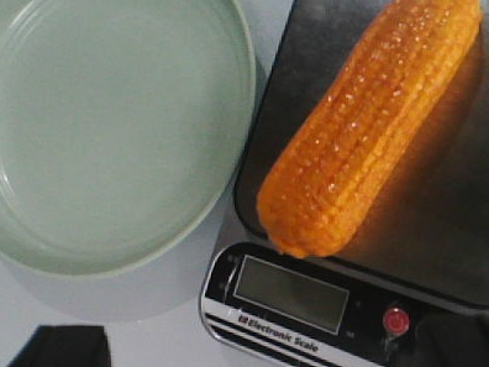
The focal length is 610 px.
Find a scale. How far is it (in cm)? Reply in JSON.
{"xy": [451, 241], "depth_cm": 26.0}
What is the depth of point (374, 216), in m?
0.272
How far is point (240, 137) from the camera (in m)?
0.305
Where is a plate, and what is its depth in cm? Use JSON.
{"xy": [96, 115], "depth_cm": 36.0}
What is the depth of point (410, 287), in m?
0.270
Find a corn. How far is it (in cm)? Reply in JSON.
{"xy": [321, 185], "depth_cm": 24.2}
